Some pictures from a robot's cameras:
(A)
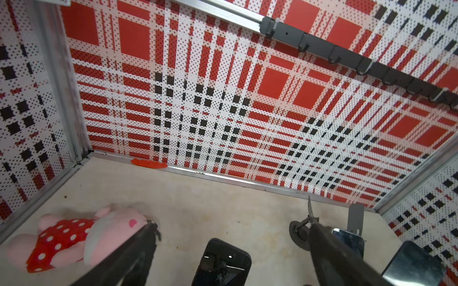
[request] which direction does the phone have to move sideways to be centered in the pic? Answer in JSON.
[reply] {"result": "left"}
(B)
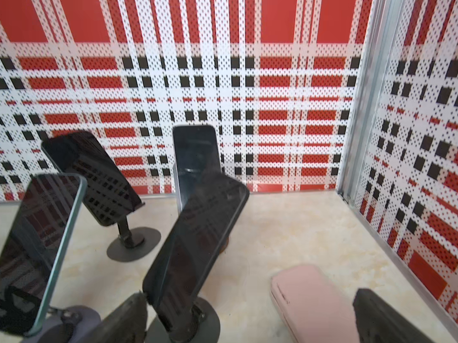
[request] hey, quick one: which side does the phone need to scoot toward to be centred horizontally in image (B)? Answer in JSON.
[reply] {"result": "right"}
